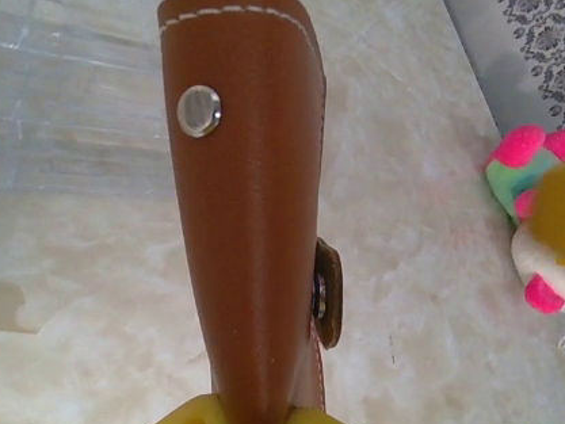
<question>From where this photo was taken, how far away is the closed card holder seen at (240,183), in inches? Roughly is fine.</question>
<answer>3 in.</answer>
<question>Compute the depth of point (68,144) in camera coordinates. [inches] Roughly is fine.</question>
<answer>11 in.</answer>
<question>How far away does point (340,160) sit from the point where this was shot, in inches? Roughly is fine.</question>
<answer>17 in.</answer>
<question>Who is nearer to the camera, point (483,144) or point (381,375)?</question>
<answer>Point (381,375).</answer>
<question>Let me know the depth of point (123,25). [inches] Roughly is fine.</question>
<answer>14 in.</answer>
